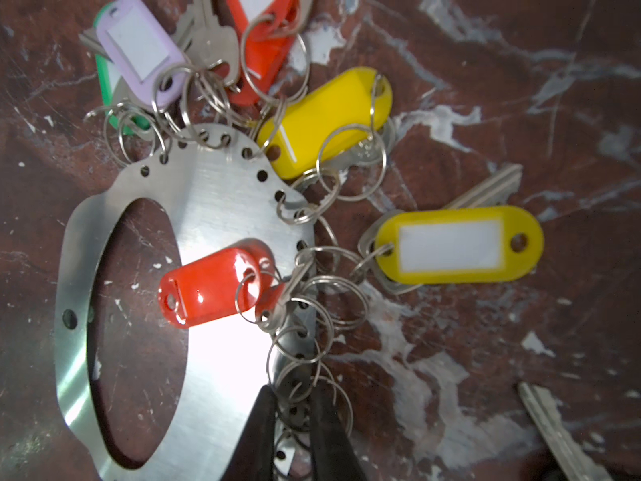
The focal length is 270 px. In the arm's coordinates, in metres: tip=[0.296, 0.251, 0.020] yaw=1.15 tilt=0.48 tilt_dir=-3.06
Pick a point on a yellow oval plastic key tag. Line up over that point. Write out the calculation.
Yellow oval plastic key tag: at (452, 245)
Going straight down, the gripper lands at: (290, 386)
Offset right in the image ≈ 0.054 m
Offset up in the image ≈ 0.049 m
Image right, in the arm's axes = (cos(yaw), sin(yaw)) = (cos(1.15), sin(1.15)) = (0.408, 0.913)
Image up, in the arm's axes = (-sin(yaw), cos(yaw)) = (-0.913, 0.408)
Move = offset right * image right + offset up * image up = 0.054 * (0.408, 0.913) + 0.049 * (-0.913, 0.408) = (-0.023, 0.069) m
Goal = tip + move = (0.296, 0.251) + (-0.023, 0.069) = (0.273, 0.320) m
Distance to move = sqrt((-0.023)^2 + 0.069^2) = 0.073 m
Lined up before the move (within 0.02 m)? 0.073 >= 0.02, so no
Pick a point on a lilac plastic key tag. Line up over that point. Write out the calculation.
Lilac plastic key tag: at (142, 51)
Going straight down, the gripper lands at: (290, 386)
Offset right in the image ≈ -0.055 m
Offset up in the image ≈ 0.118 m
Image right, in the arm's axes = (cos(yaw), sin(yaw)) = (cos(1.15), sin(1.15)) = (0.408, 0.913)
Image up, in the arm's axes = (-sin(yaw), cos(yaw)) = (-0.913, 0.408)
Move = offset right * image right + offset up * image up = -0.055 * (0.408, 0.913) + 0.118 * (-0.913, 0.408) = (-0.130, -0.002) m
Goal = tip + move = (0.296, 0.251) + (-0.130, -0.002) = (0.166, 0.249) m
Distance to move = sqrt((-0.130)^2 + (-0.002)^2) = 0.130 m
Lined up before the move (within 0.02 m)? 0.130 >= 0.02, so no
